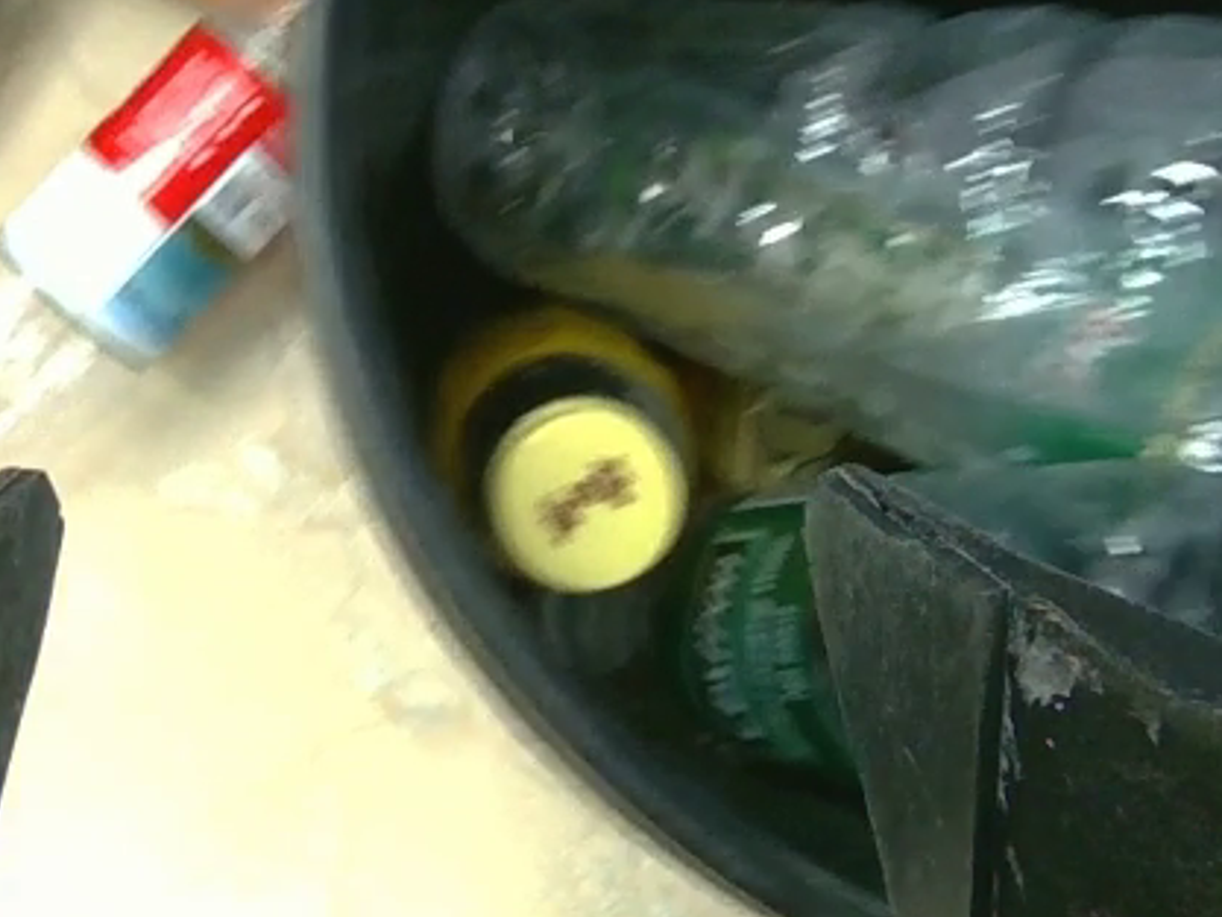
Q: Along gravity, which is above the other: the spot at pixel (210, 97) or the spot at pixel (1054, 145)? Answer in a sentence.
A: Of the spot at pixel (210, 97) and the spot at pixel (1054, 145), the spot at pixel (1054, 145) is higher.
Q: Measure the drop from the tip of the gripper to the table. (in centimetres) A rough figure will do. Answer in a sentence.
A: The fingertips are 27 cm off the table.
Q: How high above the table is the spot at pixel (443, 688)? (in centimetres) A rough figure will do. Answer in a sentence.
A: Relative to the table, the height of the spot at pixel (443, 688) is 0 cm.
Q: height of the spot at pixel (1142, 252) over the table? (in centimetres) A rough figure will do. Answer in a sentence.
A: Relative to the table, the height of the spot at pixel (1142, 252) is 21 cm.
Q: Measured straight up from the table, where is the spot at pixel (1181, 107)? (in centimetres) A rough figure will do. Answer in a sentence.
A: Relative to the table, the height of the spot at pixel (1181, 107) is 22 cm.
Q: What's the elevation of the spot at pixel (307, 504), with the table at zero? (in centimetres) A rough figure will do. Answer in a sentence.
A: Measured up from the table, the spot at pixel (307, 504) is at 0 cm.
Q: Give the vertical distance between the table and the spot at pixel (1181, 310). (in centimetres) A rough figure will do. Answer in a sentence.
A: Relative to the table, the height of the spot at pixel (1181, 310) is 21 cm.
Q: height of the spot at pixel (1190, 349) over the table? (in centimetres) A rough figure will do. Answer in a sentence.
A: Measured up from the table, the spot at pixel (1190, 349) is at 21 cm.
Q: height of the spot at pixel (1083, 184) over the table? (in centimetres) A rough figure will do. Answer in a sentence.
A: Measured up from the table, the spot at pixel (1083, 184) is at 21 cm.
